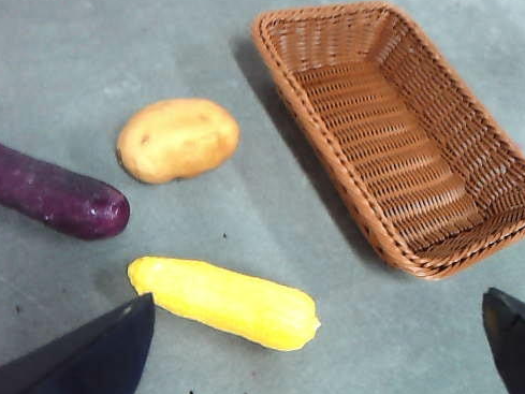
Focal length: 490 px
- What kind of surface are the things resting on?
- A flat grey surface
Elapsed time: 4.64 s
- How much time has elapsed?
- 4.64 seconds
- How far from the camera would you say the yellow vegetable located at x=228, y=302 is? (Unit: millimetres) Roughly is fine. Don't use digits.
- three hundred twenty-two millimetres
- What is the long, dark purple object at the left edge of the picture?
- It looks like an eggplant.
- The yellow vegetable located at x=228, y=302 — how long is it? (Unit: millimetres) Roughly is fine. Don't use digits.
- one hundred thirty-five millimetres
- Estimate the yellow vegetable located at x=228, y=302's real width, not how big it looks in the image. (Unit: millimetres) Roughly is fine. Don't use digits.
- forty millimetres
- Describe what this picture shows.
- A potato, a yellow squash-like vegetable and a dark purple eggplant lie near an empty brown woven basket, with dark gripper parts at the lower edges.
